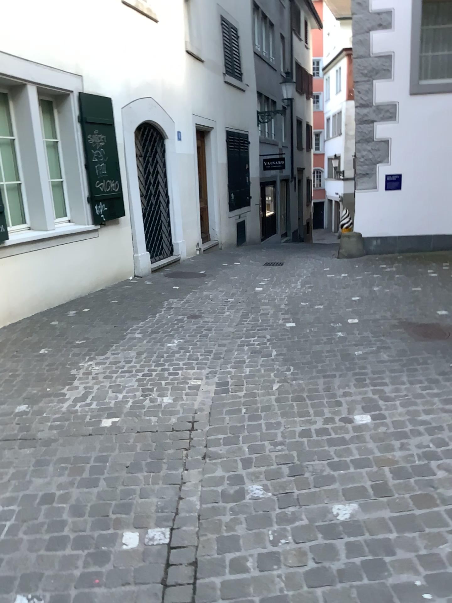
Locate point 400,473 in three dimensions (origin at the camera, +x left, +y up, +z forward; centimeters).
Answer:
(-79, -80, 226)

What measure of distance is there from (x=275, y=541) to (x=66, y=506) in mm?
955

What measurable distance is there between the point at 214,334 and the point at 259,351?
67 centimetres

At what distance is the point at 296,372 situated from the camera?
3.60 m

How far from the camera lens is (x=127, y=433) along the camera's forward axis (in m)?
2.89

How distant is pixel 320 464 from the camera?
242cm

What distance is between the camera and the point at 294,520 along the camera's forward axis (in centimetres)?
203

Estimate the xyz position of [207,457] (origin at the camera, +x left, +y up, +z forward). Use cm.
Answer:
(9, -84, 261)

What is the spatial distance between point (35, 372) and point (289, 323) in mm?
2320

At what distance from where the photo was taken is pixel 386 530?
6.27 feet

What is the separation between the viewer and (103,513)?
2191mm

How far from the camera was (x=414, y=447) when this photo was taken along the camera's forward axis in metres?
2.44

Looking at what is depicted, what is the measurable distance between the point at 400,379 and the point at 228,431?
121cm

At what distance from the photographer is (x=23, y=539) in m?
2.03

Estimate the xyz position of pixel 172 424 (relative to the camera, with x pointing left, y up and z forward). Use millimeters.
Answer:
(316, -769, 2994)

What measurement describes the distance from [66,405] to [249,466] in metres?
1.43

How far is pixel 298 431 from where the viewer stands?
2756mm

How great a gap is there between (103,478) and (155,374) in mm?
1368
